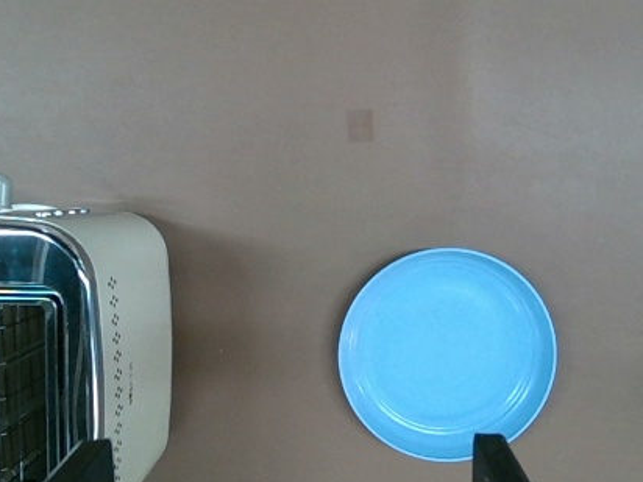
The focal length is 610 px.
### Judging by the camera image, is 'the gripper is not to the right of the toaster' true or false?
false

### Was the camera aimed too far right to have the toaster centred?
yes

